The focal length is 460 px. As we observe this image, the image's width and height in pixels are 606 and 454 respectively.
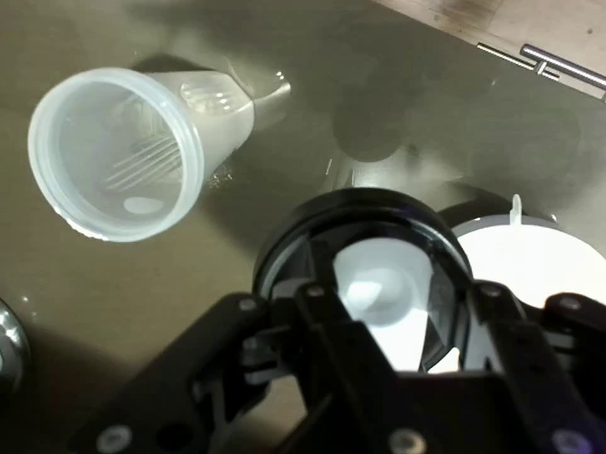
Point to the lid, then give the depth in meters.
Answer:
[362, 203], 0.184 meters

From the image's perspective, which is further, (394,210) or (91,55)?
(91,55)

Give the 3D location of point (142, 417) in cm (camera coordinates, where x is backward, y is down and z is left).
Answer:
(-8.2, 3.4, 2.9)

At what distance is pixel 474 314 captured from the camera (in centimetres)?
12.5

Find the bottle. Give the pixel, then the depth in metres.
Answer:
(221, 114), 0.308 metres

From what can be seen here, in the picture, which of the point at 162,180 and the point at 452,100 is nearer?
the point at 162,180

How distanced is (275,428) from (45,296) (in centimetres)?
29.9

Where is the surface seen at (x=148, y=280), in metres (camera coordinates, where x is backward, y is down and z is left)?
(-0.483, 0.057, 0.163)

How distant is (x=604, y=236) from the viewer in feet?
1.318

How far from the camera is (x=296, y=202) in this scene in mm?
428

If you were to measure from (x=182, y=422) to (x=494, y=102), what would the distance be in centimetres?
36.5

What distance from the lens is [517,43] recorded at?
1173mm

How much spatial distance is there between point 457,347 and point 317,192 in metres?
0.290

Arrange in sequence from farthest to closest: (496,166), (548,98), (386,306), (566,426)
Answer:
(496,166), (548,98), (386,306), (566,426)

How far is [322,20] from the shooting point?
0.369m

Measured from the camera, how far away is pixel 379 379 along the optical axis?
85mm

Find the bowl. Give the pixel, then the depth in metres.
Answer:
(545, 261), 0.346 metres

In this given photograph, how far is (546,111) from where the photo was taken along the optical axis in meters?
0.371

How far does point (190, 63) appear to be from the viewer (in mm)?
396

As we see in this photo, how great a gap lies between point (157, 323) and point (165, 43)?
0.942 feet
